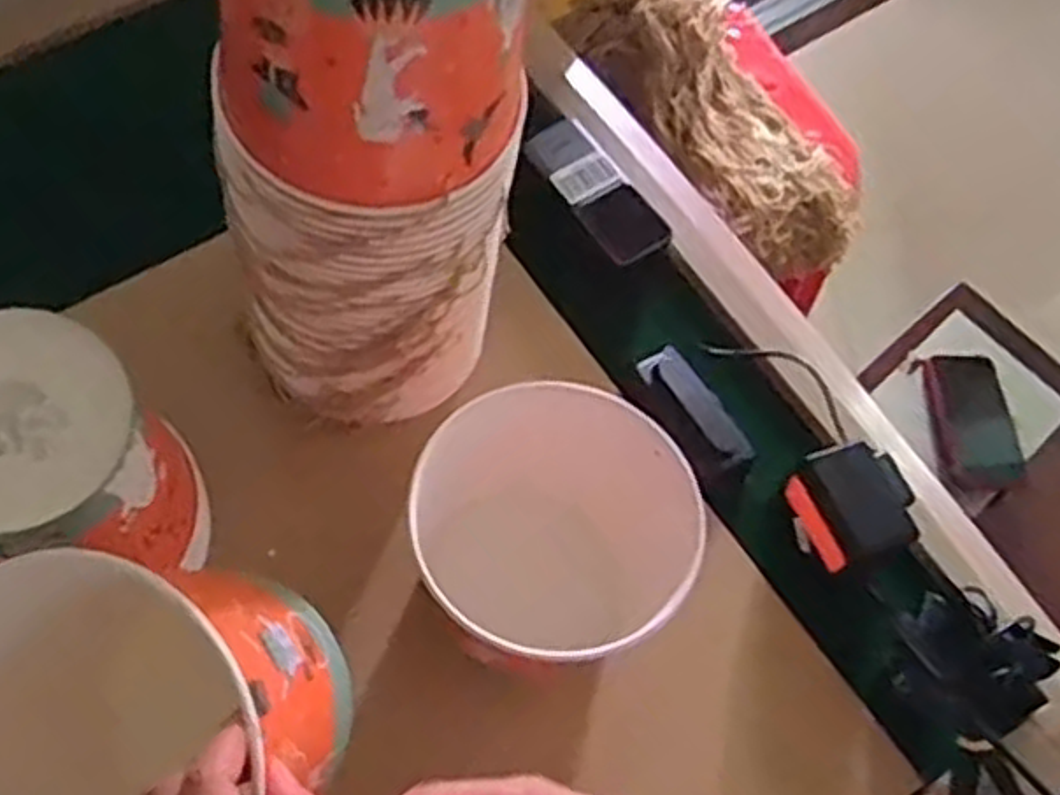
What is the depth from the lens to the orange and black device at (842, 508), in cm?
68.4
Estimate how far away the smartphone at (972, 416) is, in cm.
110.4
